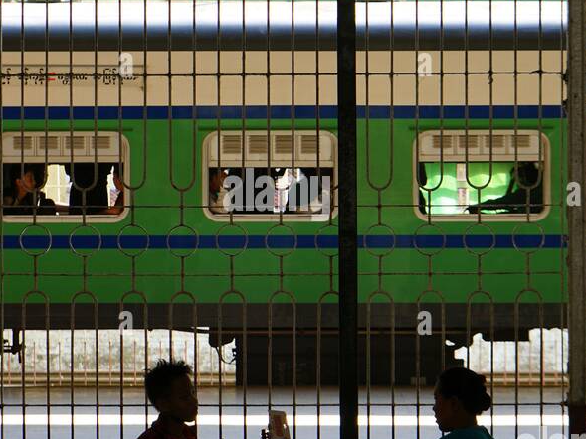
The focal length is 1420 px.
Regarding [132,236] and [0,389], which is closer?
[0,389]

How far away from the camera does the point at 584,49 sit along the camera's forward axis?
7266 millimetres

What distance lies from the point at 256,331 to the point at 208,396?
30.8 inches

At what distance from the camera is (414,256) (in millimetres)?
12486

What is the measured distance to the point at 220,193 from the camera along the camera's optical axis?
12.1 m

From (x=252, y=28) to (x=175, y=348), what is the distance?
316cm

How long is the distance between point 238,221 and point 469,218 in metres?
2.03

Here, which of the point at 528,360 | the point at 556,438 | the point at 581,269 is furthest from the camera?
the point at 528,360

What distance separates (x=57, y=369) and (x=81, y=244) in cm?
152

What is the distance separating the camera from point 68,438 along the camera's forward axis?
1113 centimetres

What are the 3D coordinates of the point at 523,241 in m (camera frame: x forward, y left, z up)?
(12.48, -2.02, -0.20)

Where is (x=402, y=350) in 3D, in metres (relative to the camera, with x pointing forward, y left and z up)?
(12.93, -0.99, -1.19)

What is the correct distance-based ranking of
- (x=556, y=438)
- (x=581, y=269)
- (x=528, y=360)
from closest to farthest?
(x=581, y=269)
(x=556, y=438)
(x=528, y=360)

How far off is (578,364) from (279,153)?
17.7 feet

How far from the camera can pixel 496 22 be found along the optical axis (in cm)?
1263

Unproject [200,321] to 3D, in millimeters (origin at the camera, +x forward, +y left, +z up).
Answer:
(12807, 834, -919)

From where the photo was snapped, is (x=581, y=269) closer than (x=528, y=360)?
Yes

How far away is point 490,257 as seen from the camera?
12674 millimetres

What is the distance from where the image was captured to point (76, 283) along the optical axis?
1242cm

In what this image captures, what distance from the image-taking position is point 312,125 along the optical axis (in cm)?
1239

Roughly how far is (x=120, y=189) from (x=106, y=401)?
2041mm

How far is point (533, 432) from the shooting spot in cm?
1140
